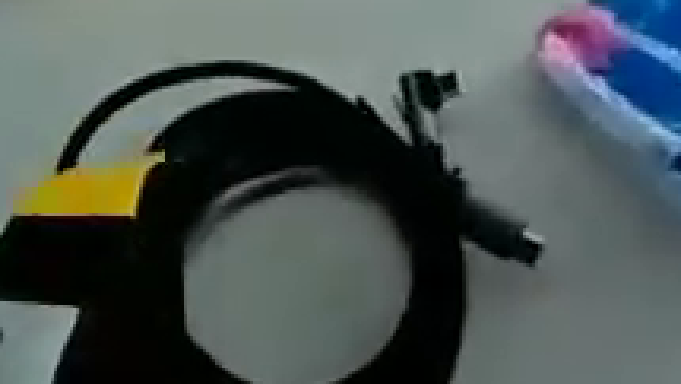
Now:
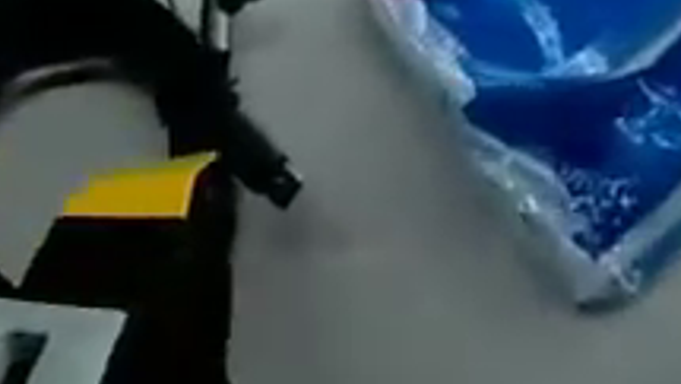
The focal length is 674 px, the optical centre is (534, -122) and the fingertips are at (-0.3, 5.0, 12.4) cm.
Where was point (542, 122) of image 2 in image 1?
out of view
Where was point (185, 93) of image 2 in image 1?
[405, 186]
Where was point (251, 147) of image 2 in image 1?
[494, 224]
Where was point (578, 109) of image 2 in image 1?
out of view
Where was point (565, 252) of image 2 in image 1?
out of view
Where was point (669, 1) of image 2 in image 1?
out of view
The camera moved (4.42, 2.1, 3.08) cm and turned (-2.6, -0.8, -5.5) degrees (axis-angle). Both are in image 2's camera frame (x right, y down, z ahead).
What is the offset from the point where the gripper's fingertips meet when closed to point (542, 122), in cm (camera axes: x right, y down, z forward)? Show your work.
In image 1: out of view, so can't triangulate
Depth by eye ≈ 14.1 cm
Right of the camera ≈ 0.2 cm
Down from the camera ≈ 5.3 cm
Offset = (right, down, depth) - fingertips = (0.2, 5.3, 14.1) - (-0.3, 5.0, 12.4) = (0.5, 0.3, 1.7) cm
Would the fingertips close on that exact spot? no
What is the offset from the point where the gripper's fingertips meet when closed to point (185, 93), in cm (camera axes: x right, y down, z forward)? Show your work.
In image 1: (405, 186)
Lens distortion: too large to triangulate
Depth by eye ≈ 14.1 cm
Right of the camera ≈ -8.4 cm
Down from the camera ≈ 5.2 cm
Offset = (right, down, depth) - fingertips = (-8.4, 5.2, 14.1) - (-0.3, 5.0, 12.4) = (-8.1, 0.2, 1.7) cm
Would the fingertips close on that exact spot? no
